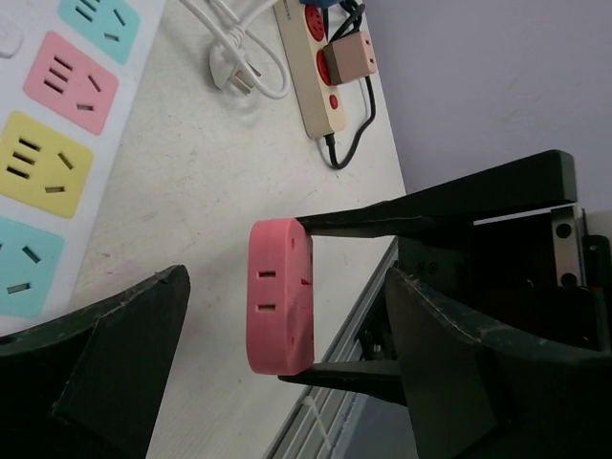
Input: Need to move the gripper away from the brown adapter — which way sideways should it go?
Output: left
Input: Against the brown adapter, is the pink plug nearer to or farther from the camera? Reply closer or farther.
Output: closer
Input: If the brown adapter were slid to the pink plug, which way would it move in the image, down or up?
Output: down
